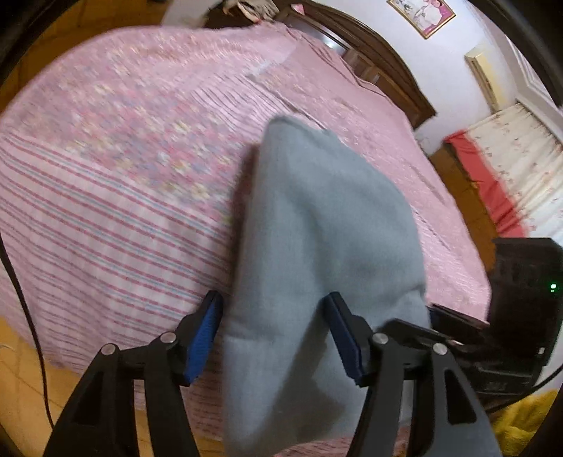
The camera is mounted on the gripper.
How much farther than the pink bed located at x=123, y=176 is the grey-blue pants located at x=317, y=253 from the camera? (Unit: mm) Answer: 32 millimetres.
ok so the spot at pixel x=96, y=314 and the spot at pixel x=395, y=94, which one is further away from the camera in this shot Answer: The spot at pixel x=395, y=94.
From this vantage point, how far off is the spot at pixel x=147, y=343? (Unit: mm) Answer: 84 millimetres.
